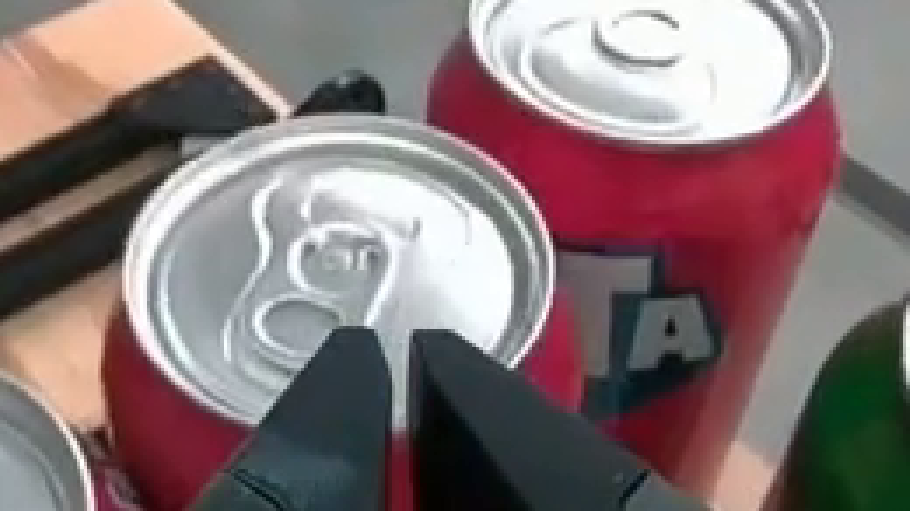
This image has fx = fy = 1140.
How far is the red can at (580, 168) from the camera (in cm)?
17.4
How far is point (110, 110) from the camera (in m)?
0.56
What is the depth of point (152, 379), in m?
0.13
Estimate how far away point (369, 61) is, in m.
1.92
